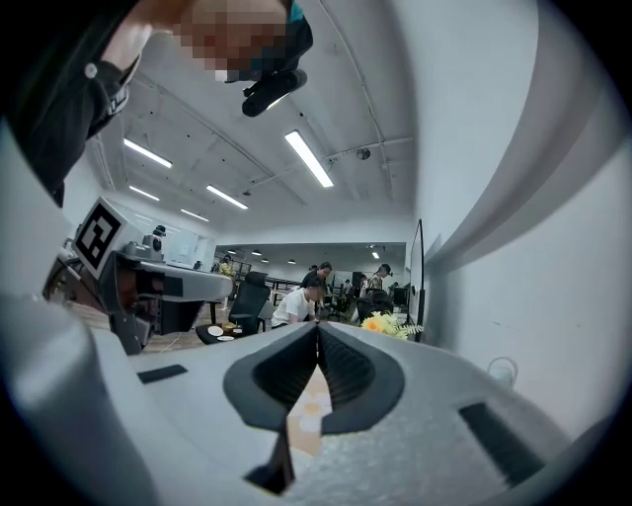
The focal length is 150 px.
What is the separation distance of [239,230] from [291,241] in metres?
3.061

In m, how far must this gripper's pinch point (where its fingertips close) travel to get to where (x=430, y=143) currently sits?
1.569

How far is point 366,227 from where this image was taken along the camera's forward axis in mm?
3288

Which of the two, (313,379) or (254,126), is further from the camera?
(254,126)

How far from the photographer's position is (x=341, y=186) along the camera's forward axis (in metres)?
3.306

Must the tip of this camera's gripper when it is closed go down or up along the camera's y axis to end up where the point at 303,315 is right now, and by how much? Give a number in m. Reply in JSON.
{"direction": "down", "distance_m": 0.726}

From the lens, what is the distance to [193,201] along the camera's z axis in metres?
5.182

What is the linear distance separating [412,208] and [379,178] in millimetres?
918

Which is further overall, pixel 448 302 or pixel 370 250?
pixel 370 250

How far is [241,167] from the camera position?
10.920ft

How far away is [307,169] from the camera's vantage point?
2975 millimetres

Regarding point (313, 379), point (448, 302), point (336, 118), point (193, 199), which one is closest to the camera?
point (313, 379)

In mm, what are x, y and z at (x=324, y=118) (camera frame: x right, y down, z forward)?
(110, -1812, 1676)

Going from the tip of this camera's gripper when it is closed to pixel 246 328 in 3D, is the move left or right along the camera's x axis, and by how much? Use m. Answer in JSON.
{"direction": "left", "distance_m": 0.705}

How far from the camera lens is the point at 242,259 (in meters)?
5.925

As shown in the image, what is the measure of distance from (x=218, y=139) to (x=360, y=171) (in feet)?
9.994

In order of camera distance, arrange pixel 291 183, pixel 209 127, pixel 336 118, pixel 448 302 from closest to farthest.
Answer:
pixel 448 302 → pixel 336 118 → pixel 209 127 → pixel 291 183

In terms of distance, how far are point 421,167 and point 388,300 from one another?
1.602 meters

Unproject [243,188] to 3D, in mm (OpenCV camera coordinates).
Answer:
(-2317, -1912, 4260)

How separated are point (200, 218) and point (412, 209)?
7.516 meters

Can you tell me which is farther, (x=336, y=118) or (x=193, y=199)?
(x=193, y=199)

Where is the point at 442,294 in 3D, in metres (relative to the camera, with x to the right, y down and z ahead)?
(1.330, 0.479, 1.253)

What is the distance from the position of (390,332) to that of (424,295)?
921 millimetres

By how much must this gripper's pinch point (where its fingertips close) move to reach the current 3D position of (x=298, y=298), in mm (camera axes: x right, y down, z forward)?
(-190, 508, 1490)

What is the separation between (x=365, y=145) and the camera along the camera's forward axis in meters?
1.797

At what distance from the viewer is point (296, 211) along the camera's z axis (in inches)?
177.34

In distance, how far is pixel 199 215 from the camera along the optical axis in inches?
202.49
